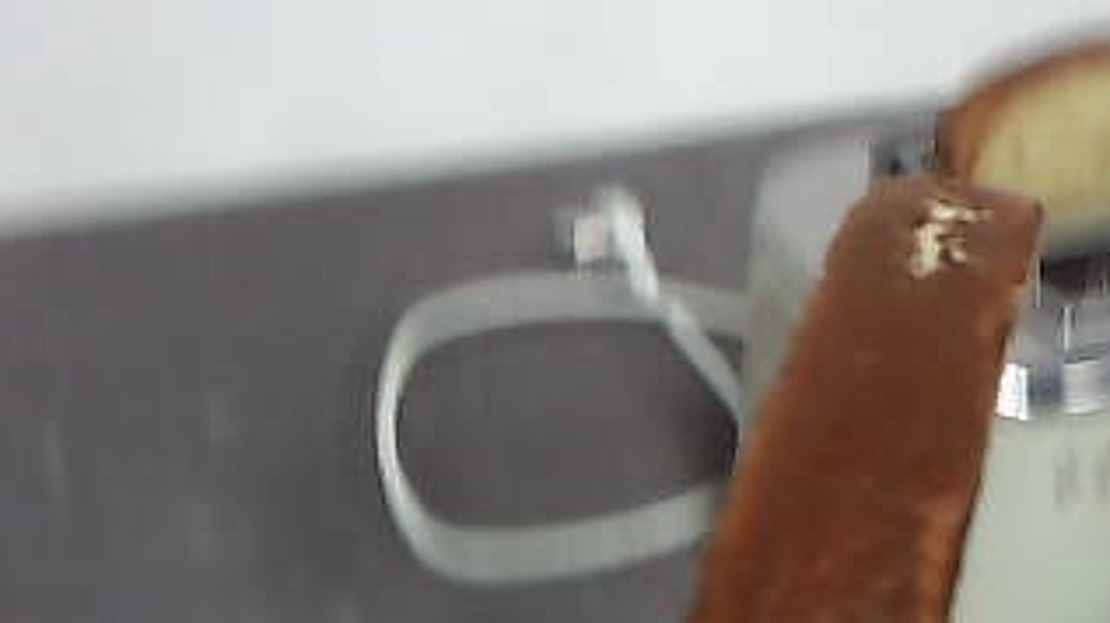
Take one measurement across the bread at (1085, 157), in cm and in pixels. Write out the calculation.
True size ≈ 5.6 cm
Endpoints: (1056, 53), (1102, 214)
Apparent size = √((1102 − 1056)² + (214 − 53)²) = 167 px
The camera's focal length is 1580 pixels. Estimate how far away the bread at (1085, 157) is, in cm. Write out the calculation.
Depth = focal length × true size / apparent size = 1580 × 5.6 / 167 = 53.0 cm
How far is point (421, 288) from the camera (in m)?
0.763
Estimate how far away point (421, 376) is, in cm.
70.8
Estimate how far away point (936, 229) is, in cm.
12.2
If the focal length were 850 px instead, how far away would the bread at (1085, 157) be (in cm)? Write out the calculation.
Depth = focal length × true size / apparent size = 850 × 5.6 / 167 = 28.5 cm
